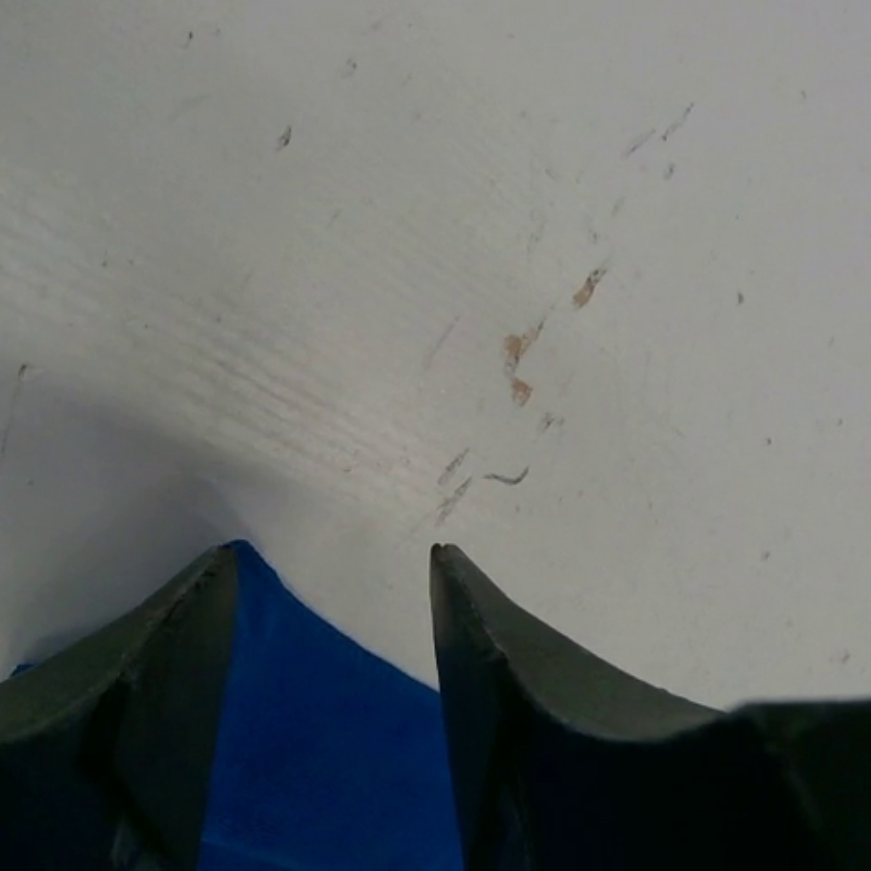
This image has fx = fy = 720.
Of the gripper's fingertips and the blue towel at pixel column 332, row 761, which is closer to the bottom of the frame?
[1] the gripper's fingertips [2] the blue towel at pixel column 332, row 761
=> 2
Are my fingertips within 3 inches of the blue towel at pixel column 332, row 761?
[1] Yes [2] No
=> 2
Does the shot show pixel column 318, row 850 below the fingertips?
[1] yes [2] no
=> 1
